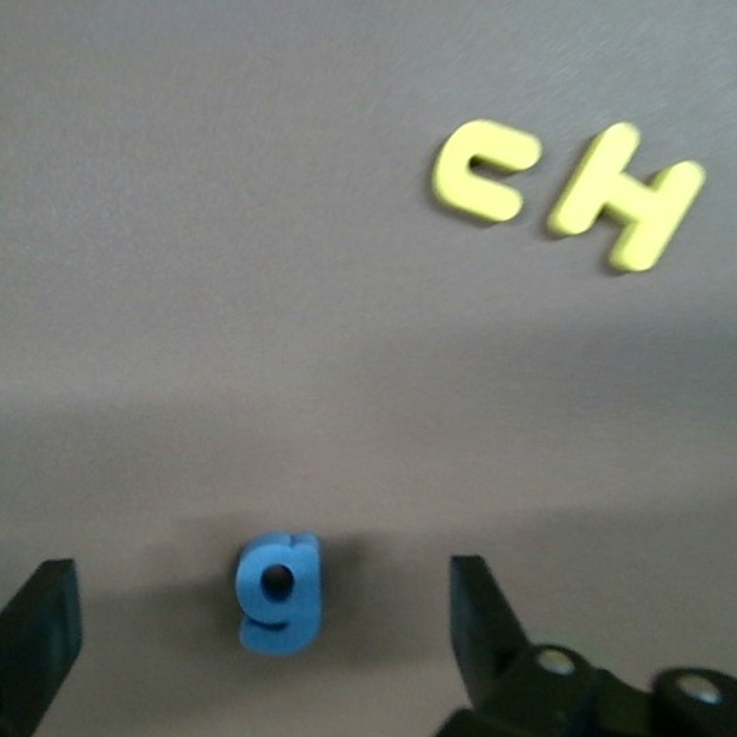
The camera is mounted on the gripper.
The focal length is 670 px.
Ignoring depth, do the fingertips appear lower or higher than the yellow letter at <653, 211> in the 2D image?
Lower
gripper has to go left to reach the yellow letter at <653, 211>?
No
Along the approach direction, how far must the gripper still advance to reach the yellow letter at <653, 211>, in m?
0.024 m
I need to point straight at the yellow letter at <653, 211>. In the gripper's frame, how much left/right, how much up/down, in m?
Right: 0.104 m / up: 0.089 m
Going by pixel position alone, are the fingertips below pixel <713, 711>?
No
